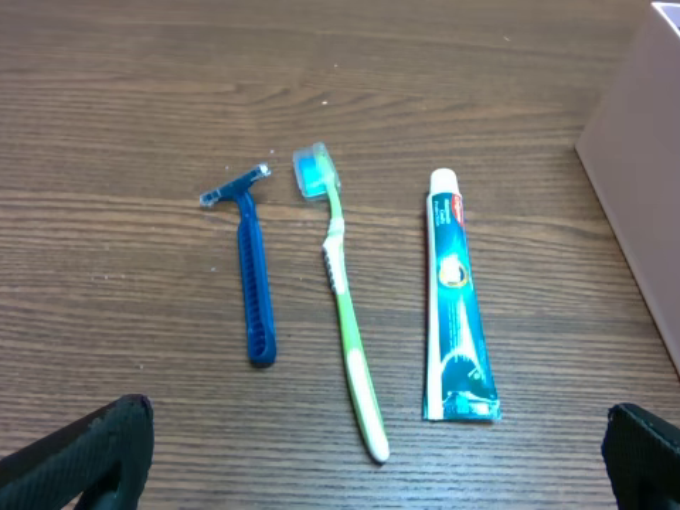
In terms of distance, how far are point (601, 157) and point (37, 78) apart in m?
0.398

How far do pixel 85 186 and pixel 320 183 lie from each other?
139 millimetres

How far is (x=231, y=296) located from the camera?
0.240 metres

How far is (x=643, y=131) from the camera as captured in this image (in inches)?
9.52

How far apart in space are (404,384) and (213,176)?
0.572ft

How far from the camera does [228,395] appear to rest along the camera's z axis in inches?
8.24

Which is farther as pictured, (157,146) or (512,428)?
(157,146)

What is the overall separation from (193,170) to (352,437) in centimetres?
19.0

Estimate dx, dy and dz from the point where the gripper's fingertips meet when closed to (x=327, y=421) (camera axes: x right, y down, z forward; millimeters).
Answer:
(-13, 39, 107)

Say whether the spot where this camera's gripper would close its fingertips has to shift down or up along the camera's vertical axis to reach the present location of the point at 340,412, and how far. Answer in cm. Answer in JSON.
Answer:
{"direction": "down", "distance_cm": 3.6}

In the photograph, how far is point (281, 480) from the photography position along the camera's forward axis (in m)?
0.187

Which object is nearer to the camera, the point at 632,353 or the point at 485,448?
the point at 485,448

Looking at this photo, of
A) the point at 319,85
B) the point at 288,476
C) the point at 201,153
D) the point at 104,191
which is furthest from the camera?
the point at 319,85

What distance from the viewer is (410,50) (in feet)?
1.303

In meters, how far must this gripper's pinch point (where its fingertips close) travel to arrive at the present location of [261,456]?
0.117

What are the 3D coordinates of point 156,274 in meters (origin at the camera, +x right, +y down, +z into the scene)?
(-0.095, 0.010, 0.249)

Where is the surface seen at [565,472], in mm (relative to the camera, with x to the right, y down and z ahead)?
(97, 93, 187)

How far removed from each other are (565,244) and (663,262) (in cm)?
5.4

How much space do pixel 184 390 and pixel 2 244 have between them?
13.7 centimetres

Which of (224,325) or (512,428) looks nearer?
(512,428)

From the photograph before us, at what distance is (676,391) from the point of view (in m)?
0.208

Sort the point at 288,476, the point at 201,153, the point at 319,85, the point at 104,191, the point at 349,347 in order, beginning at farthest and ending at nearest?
1. the point at 319,85
2. the point at 201,153
3. the point at 104,191
4. the point at 349,347
5. the point at 288,476

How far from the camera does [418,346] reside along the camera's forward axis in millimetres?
224

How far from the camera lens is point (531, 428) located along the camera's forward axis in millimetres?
199

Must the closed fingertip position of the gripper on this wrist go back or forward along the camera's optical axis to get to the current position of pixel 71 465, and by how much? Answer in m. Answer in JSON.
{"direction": "back", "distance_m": 0.019}

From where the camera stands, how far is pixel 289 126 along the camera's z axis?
0.327m

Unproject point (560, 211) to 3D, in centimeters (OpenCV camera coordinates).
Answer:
(14.1, -2.8, 28.1)
